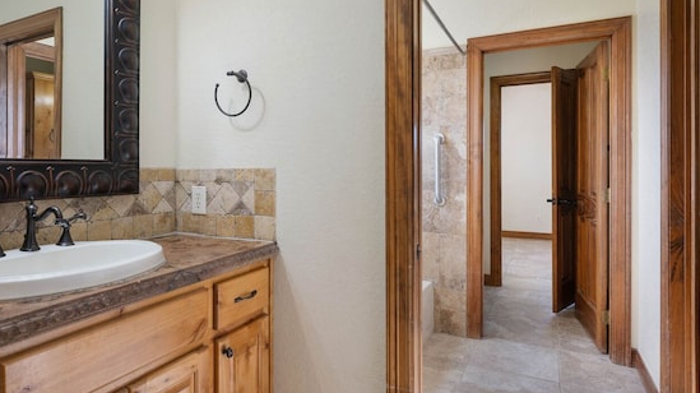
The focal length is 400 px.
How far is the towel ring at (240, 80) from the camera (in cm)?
163.3
